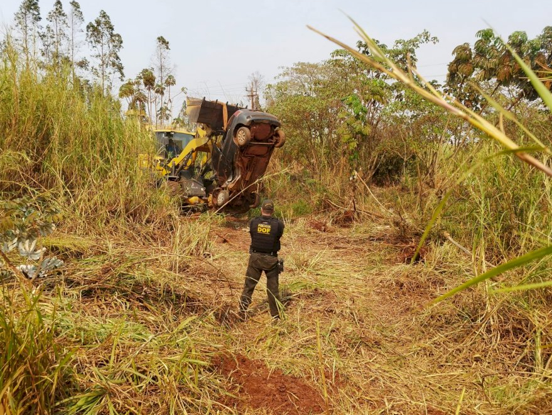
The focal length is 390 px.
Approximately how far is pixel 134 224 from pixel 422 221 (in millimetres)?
4210

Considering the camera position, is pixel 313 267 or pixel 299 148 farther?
pixel 299 148

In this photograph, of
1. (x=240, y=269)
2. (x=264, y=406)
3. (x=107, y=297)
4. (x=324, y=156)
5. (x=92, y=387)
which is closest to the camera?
(x=92, y=387)

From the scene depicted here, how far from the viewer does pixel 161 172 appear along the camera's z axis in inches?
218

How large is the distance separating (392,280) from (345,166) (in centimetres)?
480

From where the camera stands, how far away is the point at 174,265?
403 centimetres

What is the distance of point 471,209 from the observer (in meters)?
4.87

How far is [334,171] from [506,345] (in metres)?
6.28

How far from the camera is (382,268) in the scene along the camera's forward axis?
225 inches

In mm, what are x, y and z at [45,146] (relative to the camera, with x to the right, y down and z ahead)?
(-2508, -660, 4176)

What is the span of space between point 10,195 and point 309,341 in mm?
3229

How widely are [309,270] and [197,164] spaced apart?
4.33 meters

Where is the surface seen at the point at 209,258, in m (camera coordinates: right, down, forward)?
(-0.90, 0.69, 5.23)

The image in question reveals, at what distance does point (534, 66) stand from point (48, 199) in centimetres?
1092

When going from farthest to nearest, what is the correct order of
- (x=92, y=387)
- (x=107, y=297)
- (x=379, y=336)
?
(x=379, y=336) → (x=107, y=297) → (x=92, y=387)

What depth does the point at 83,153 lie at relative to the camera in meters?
4.26

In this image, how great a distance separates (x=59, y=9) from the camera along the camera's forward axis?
25.6 m

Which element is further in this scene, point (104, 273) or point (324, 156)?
point (324, 156)

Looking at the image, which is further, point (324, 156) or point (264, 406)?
point (324, 156)

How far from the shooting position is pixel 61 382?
6.95 ft

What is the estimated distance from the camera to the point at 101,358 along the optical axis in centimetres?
238

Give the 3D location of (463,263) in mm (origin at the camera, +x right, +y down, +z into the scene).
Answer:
(2297, 681, 4846)

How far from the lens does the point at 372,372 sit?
3.30 metres
